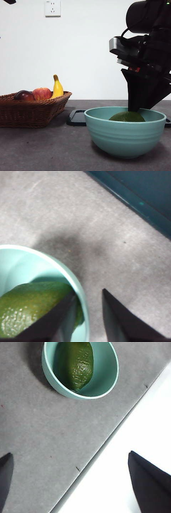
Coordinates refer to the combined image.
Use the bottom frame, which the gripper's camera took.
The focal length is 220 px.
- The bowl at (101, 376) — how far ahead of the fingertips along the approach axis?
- I'd say 24.1 cm.
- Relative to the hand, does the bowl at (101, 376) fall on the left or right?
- Right, judging by the image.
